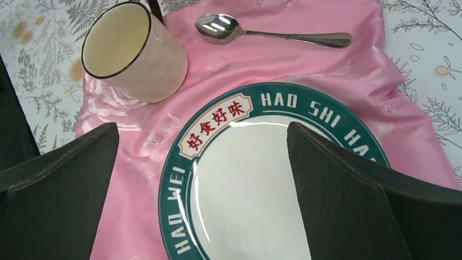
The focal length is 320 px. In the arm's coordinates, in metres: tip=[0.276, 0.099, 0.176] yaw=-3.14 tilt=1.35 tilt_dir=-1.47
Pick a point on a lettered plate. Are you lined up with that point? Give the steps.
Lettered plate: at (232, 222)
Where the gripper would land if lowered vertically: (276, 183)
Gap right in the picture ≈ -0.042 m
Gap up in the picture ≈ -0.031 m
Picture right, in the arm's axes = (cos(yaw), sin(yaw)) = (cos(-3.14), sin(-3.14)) = (-1.000, -0.002)
Picture up, in the arm's axes = (-sin(yaw), cos(yaw)) = (0.002, -1.000)
Move = gap right × picture right + gap up × picture up = -0.042 × (-1.000, -0.002) + (-0.031) × (0.002, -1.000) = (0.042, 0.031) m
New position = tip + move = (0.276, 0.099) + (0.042, 0.031) = (0.318, 0.130) m
Distance to move = √(0.042² + 0.031²) = 0.052 m
Lined up (within 0.02 m)? 0.052 ≥ 0.02, so no
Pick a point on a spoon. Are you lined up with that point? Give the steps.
Spoon: at (221, 29)
Where the gripper would land if lowered vertically: (276, 183)
Gap right in the picture ≈ -0.044 m
Gap up in the picture ≈ 0.171 m
Picture right, in the arm's axes = (cos(yaw), sin(yaw)) = (cos(-3.14), sin(-3.14)) = (-1.000, -0.002)
Picture up, in the arm's axes = (-sin(yaw), cos(yaw)) = (0.002, -1.000)
Move = gap right × picture right + gap up × picture up = -0.044 × (-1.000, -0.002) + 0.171 × (0.002, -1.000) = (0.044, -0.171) m
New position = tip + move = (0.276, 0.099) + (0.044, -0.171) = (0.320, -0.072) m
Distance to move = √(0.044² + (-0.171)²) = 0.177 m
Lined up (within 0.02 m)? 0.177 ≥ 0.02, so no
